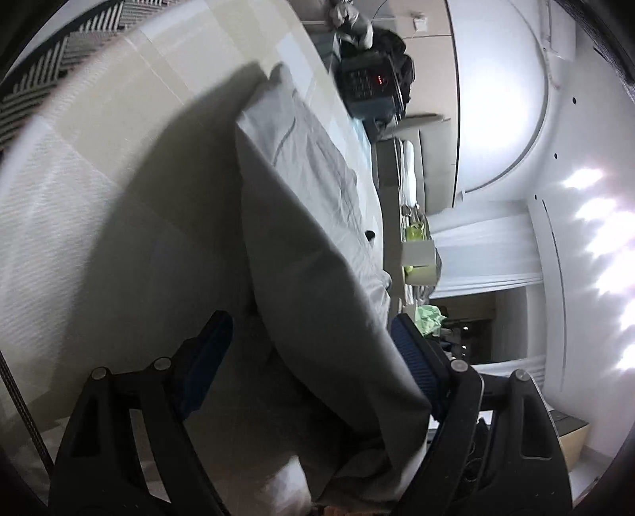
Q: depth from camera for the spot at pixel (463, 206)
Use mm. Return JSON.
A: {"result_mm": 3623}
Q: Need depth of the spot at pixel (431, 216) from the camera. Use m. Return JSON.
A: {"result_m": 3.897}
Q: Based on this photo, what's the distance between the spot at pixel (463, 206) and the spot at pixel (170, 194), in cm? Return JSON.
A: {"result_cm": 452.4}
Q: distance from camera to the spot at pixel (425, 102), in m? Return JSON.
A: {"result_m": 2.063}
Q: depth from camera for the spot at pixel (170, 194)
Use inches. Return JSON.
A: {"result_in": 4.5}
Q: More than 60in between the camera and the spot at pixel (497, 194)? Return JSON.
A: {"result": true}
